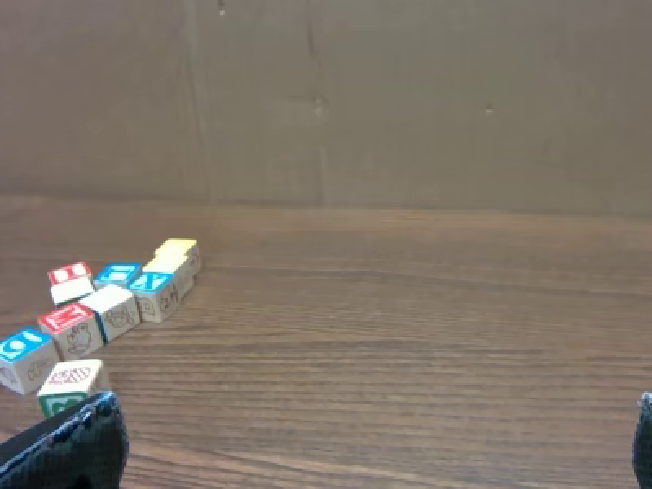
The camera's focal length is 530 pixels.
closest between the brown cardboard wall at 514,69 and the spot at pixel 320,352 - the spot at pixel 320,352
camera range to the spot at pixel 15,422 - 36.7 centimetres
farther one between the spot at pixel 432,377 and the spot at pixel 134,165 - the spot at pixel 134,165
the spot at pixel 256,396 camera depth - 37.0 centimetres
